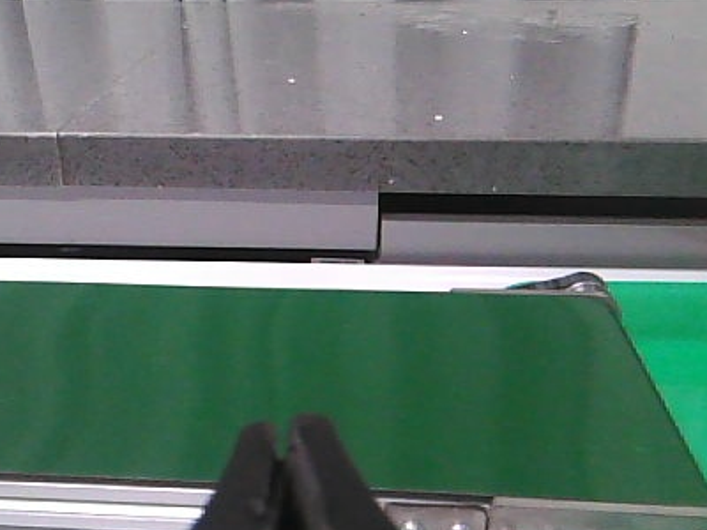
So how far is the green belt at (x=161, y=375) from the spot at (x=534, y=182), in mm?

About 326 mm

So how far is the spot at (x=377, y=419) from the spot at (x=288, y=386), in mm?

About 42 mm

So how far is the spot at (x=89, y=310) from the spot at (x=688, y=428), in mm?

About 304 mm

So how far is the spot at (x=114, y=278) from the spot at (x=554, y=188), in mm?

About 308 mm

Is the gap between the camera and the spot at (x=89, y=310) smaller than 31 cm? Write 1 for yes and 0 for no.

0

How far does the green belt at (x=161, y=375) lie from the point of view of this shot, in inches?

About 14.3 in

